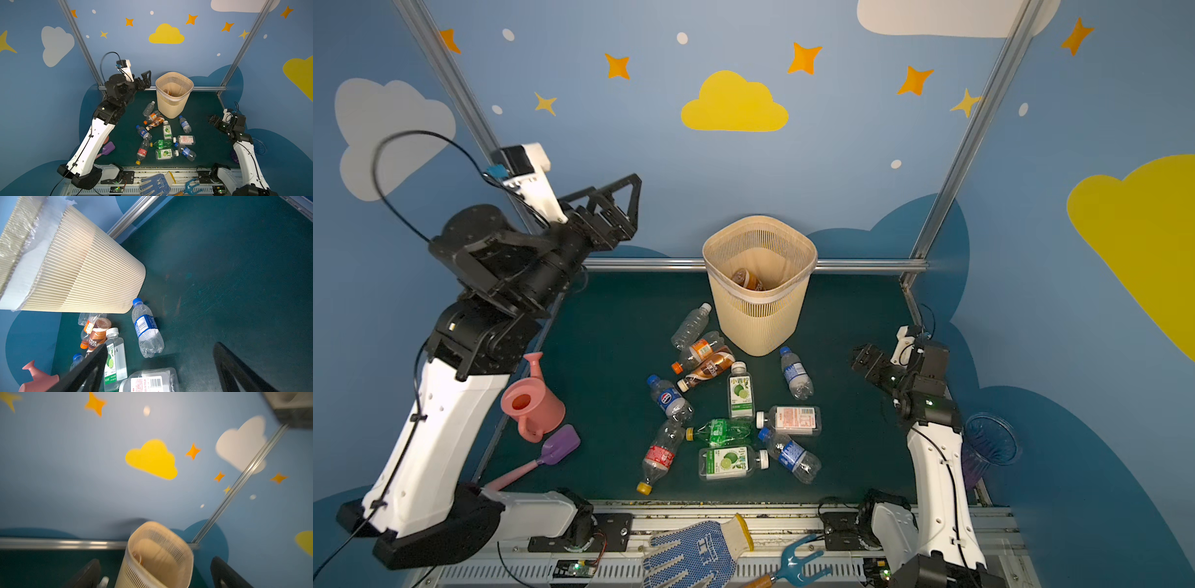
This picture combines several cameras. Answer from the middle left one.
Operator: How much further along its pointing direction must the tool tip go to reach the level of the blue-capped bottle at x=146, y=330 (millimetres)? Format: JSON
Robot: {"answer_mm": 137}
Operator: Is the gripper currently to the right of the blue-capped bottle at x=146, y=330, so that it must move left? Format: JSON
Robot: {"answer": true}
